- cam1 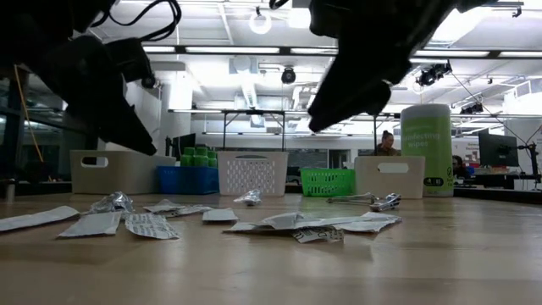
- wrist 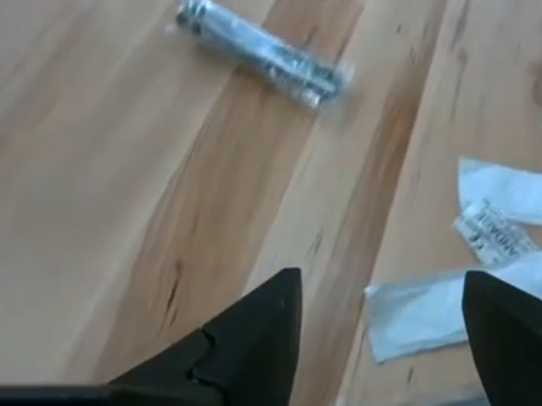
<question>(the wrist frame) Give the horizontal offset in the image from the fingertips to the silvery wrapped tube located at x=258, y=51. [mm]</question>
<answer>It comes to 48 mm left.</answer>
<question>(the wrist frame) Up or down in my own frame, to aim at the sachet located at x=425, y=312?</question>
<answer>Move the hand down.</answer>
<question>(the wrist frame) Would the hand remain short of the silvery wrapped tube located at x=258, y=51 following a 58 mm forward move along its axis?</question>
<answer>Yes.</answer>
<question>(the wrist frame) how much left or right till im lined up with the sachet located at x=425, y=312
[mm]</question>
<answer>Just about 22 mm right.</answer>
